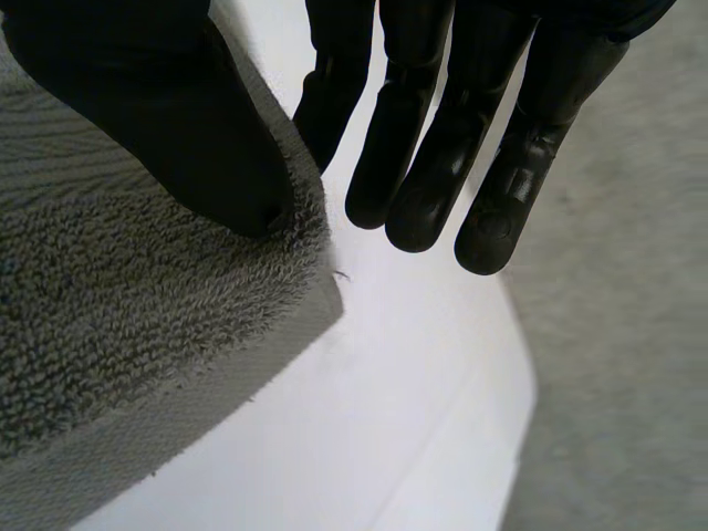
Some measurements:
Tell me the distance from the viewpoint to the spot at 334,198.
a: 31.3 centimeters b: 60.3 centimeters
a
What's the camera depth reading for the spot at 601,272?
a: 34.0 centimeters b: 53.4 centimeters c: 21.6 centimeters
b
Along the camera's optical axis, how much farther is the spot at 468,341 than the spot at 170,508?
a: 27.4 centimeters b: 16.8 centimeters c: 10.3 centimeters
a
Are the camera and the spot at 495,303 less than 20 centimeters apart?
a: Yes b: No
b
If I drew a straight line from the spot at 506,461 to the spot at 601,272, how long would it be?
a: 26.1 centimeters b: 52.7 centimeters
a
Can you measure the spot at 468,341 to the spot at 334,198?
a: 12.0 centimeters b: 22.2 centimeters
b
what is distance of the spot at 506,461 to the camera
a: 43.8 centimeters b: 23.8 centimeters c: 13.0 centimeters d: 7.1 centimeters
a
